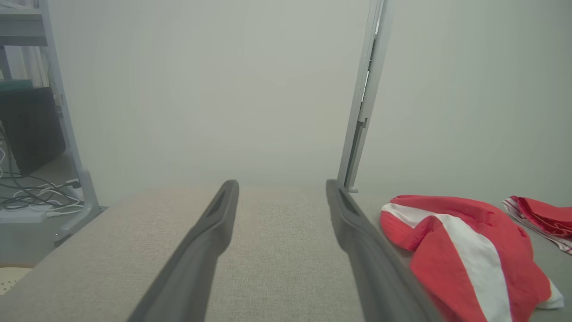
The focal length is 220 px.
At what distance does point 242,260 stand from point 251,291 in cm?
4.7

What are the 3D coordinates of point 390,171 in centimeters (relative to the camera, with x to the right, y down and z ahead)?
(38.6, 0.0, 81.2)

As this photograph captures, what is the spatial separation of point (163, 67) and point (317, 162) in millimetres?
584

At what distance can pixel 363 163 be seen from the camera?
801 millimetres

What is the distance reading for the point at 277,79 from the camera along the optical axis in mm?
681

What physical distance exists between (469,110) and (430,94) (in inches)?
6.11

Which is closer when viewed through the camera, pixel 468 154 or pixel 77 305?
pixel 77 305

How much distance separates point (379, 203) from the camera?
462mm

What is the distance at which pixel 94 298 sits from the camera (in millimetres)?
223

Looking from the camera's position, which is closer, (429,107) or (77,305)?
(77,305)

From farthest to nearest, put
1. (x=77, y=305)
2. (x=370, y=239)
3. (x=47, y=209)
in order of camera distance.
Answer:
1. (x=47, y=209)
2. (x=77, y=305)
3. (x=370, y=239)

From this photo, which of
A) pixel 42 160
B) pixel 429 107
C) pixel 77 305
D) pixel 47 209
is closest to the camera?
pixel 77 305

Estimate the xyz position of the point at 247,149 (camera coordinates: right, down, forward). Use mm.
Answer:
(-135, -78, 767)

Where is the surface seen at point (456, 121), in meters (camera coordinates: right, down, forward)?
(0.584, -0.174, 0.734)

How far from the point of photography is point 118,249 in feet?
0.947

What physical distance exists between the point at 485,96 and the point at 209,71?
2.950 ft

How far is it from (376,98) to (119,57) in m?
0.812

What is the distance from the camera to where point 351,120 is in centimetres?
73.8

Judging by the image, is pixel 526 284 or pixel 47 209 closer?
pixel 526 284

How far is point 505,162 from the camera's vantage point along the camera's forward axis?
0.786 m

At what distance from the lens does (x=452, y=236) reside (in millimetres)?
253

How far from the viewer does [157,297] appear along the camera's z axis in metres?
0.054

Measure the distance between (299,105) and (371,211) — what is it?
1.415 ft
